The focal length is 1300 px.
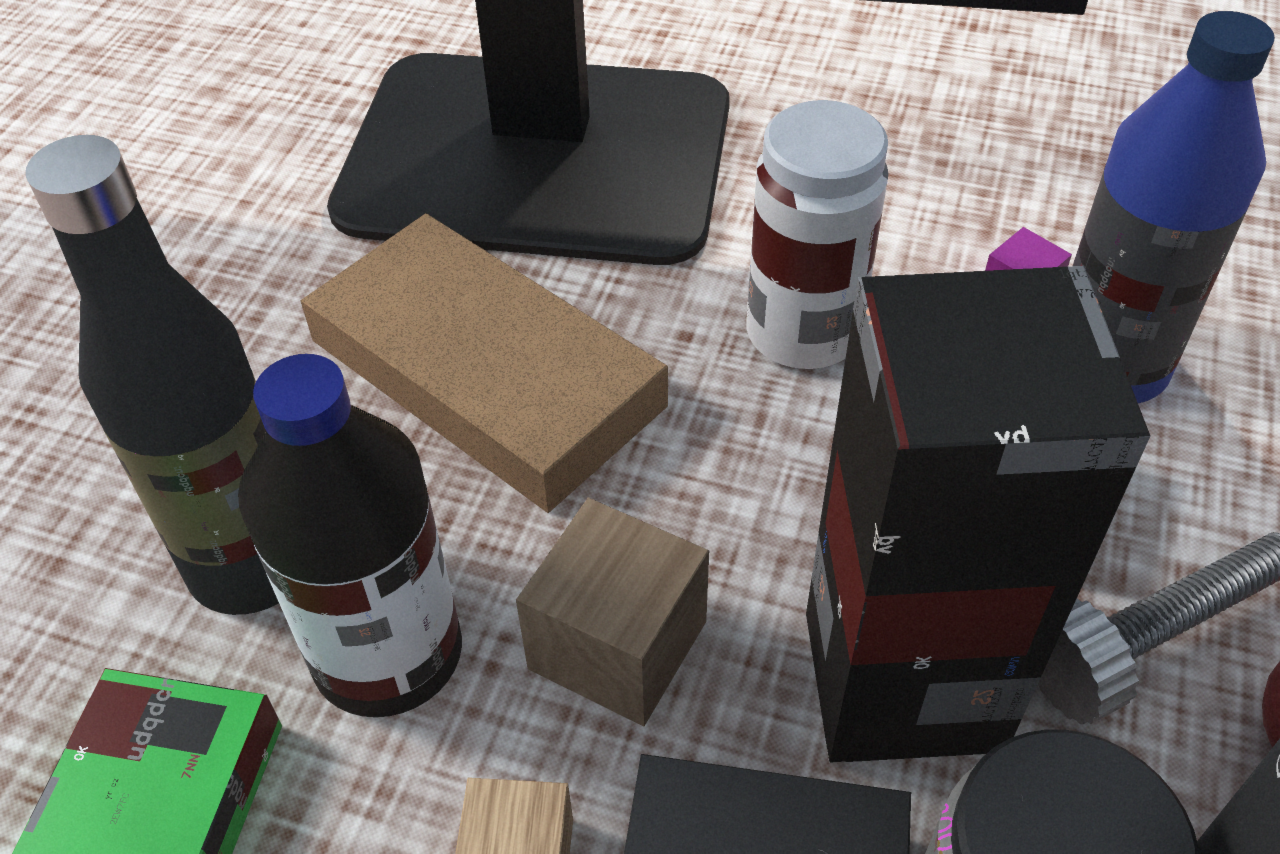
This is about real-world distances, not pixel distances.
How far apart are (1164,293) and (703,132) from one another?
0.298 meters

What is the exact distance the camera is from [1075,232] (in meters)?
0.732

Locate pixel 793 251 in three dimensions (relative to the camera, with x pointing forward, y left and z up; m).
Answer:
(0.603, -0.071, 0.082)

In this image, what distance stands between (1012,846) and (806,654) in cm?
17.4

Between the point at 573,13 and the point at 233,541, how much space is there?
0.346m

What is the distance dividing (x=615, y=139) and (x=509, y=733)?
382mm

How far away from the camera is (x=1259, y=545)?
0.559m

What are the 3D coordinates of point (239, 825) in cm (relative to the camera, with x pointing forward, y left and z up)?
(51.5, 15.9, -15.8)

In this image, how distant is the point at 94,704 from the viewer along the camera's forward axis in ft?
1.714

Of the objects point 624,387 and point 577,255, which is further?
point 577,255

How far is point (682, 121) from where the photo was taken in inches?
30.92

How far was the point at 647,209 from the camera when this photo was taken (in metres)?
0.735

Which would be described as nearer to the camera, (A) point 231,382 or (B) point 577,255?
(A) point 231,382

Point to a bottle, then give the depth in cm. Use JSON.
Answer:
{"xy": [1177, 198], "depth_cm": 55.0}

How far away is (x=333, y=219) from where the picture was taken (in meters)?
0.737

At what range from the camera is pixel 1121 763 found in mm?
414

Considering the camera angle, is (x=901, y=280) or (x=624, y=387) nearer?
(x=901, y=280)

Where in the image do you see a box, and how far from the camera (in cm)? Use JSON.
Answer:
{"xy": [962, 503], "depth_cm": 39.4}

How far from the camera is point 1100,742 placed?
0.419 m
